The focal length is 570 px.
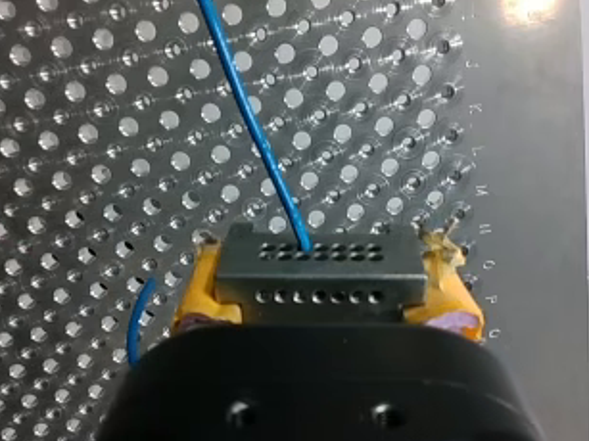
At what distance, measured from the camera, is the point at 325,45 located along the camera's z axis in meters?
0.261

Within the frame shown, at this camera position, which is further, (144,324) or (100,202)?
(144,324)

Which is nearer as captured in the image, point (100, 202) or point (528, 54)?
point (528, 54)

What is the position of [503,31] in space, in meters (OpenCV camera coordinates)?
(0.093, -0.084, 0.255)

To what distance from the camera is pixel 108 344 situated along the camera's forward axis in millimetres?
318

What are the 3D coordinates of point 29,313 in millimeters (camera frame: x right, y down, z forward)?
(-141, 50, 314)

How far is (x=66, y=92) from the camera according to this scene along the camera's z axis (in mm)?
276

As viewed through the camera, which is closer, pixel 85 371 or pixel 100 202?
pixel 100 202

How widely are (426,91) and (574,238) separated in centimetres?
10.7

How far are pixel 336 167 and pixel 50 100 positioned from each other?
0.454 ft

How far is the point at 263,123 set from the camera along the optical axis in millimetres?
275

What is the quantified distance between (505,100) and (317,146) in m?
0.090

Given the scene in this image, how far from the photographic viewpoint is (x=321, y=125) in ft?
0.897

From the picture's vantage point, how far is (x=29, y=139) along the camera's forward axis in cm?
28.4

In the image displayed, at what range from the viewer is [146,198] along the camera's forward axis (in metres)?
0.290

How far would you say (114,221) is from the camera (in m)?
0.295

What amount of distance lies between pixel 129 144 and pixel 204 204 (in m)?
0.045
